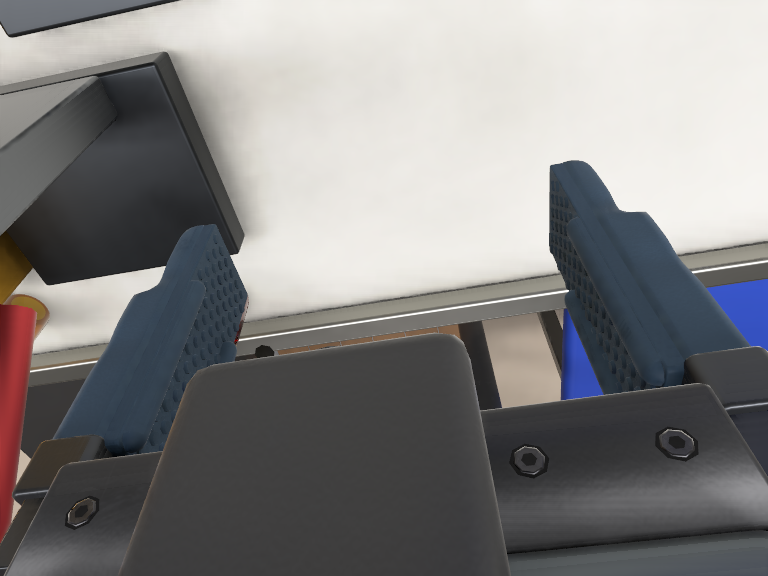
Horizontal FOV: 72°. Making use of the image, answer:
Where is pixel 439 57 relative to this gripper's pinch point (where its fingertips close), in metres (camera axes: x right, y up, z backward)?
(0.039, 0.150, -0.224)

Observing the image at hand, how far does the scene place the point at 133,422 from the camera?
0.099 meters

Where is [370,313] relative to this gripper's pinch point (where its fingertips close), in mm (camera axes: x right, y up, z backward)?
(-14, -40, -354)

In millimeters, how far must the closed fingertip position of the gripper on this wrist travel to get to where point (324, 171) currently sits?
294

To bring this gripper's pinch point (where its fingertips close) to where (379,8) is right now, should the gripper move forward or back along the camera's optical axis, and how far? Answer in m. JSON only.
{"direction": "forward", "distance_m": 0.203}

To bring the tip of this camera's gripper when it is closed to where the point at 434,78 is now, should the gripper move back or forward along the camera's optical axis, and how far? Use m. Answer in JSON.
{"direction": "forward", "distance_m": 0.233}

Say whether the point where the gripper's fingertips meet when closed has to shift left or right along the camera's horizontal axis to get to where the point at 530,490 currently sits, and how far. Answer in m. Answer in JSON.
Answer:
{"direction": "right", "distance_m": 0.017}

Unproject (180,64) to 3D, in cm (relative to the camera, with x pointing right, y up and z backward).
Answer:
(-14.7, 16.1, -38.2)

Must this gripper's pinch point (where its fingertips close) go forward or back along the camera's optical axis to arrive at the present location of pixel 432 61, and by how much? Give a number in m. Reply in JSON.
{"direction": "forward", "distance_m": 0.226}

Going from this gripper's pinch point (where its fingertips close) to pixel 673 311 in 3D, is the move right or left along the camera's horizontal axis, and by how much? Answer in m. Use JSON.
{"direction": "right", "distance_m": 0.050}

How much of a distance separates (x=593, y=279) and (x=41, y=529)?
0.337 ft

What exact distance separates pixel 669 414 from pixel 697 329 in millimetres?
28

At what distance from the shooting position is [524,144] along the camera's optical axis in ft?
1.391

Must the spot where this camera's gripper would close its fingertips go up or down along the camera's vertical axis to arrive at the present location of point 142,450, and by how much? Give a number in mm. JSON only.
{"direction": "down", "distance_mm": 47}

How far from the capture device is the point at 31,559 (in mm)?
69

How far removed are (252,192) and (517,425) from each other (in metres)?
0.410

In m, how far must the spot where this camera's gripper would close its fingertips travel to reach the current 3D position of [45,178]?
0.233

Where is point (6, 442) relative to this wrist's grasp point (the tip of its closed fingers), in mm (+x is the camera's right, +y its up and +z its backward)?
(-203, -99, -127)

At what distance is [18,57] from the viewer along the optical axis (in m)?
0.377

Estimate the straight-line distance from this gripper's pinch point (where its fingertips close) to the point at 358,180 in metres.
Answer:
0.295
